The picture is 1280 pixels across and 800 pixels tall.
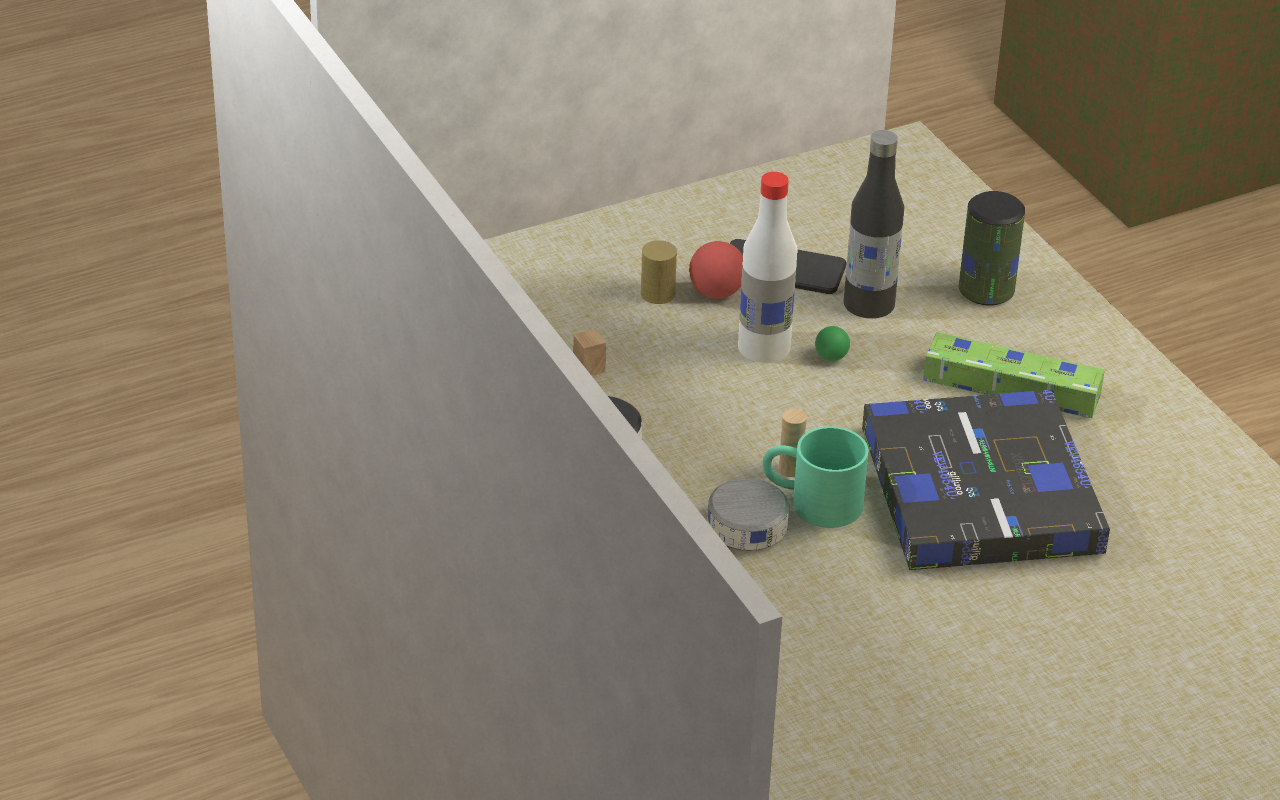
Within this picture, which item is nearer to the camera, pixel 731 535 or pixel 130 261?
pixel 731 535

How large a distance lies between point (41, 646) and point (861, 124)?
1285mm

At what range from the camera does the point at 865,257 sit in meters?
3.36

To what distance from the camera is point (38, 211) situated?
15.397ft

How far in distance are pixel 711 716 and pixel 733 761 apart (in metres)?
0.04

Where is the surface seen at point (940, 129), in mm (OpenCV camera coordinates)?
(504, -454, 4942)

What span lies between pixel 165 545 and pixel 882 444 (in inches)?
51.00

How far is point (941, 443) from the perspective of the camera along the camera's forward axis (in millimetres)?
3181

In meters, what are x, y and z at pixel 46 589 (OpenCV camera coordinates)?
(-0.806, 0.257, 4.002)

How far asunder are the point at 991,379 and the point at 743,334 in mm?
284

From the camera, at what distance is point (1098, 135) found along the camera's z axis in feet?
15.52

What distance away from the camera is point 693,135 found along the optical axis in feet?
12.17

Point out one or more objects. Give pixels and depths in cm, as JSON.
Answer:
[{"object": "ball", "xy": [716, 269], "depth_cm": 339.0}]

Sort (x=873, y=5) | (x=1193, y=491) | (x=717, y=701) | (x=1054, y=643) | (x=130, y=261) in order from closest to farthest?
(x=717, y=701)
(x=1054, y=643)
(x=1193, y=491)
(x=873, y=5)
(x=130, y=261)

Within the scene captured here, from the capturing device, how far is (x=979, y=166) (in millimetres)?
4858

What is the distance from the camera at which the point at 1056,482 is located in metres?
3.13

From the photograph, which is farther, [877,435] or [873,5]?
[873,5]

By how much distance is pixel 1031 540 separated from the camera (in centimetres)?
307.2
